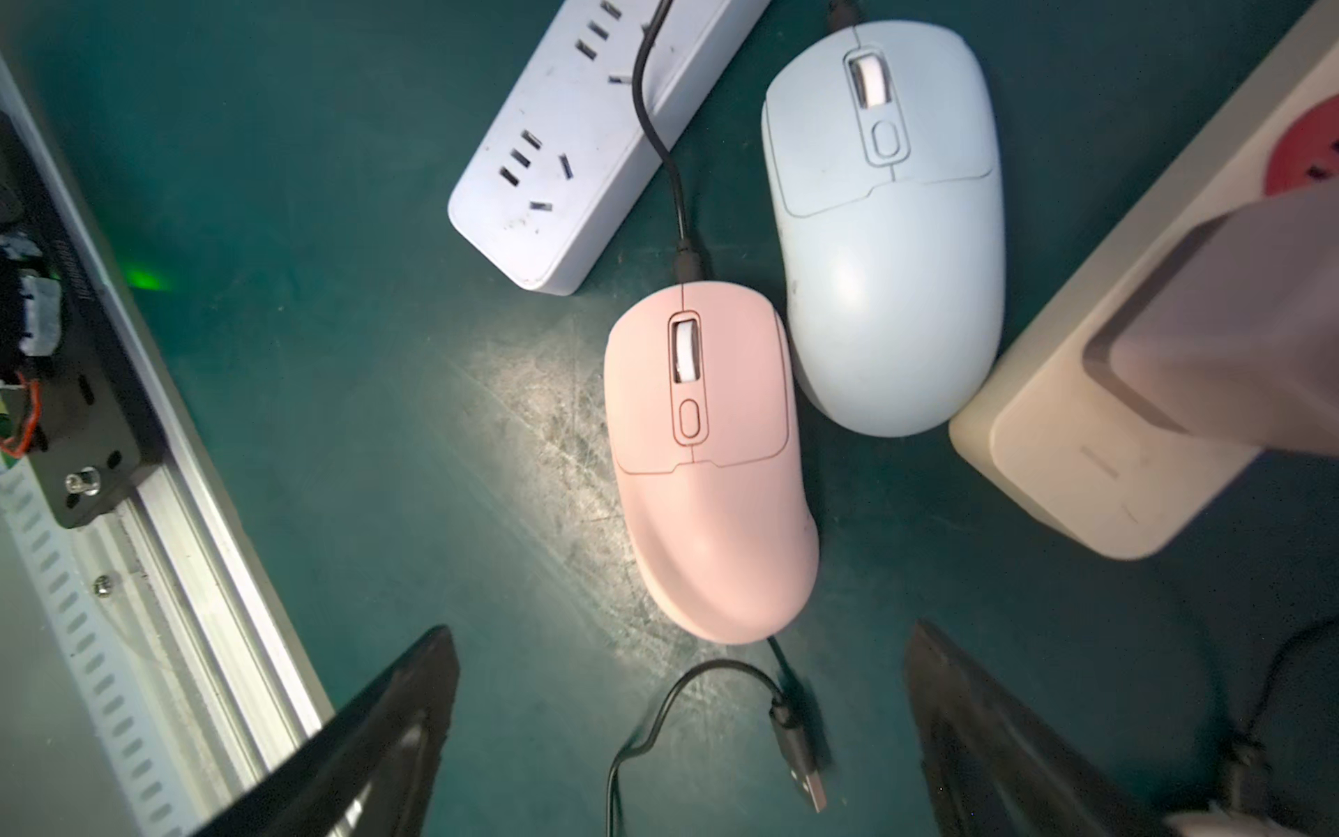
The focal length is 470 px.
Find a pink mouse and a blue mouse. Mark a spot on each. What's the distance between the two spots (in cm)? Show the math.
Pink mouse: at (706, 465), depth ≈ 12.8 cm
Blue mouse: at (887, 252), depth ≈ 12.2 cm
Gap across the image ≈ 7.0 cm
Depth gap = 12.8 − 12.2 = 0.6 cm
Total distance = √(gap across the image² + depth gap²) = √(7.0² + 0.6²) = 7.0 cm
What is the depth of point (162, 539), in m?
0.224
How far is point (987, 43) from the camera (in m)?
0.141
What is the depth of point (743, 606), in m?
0.129
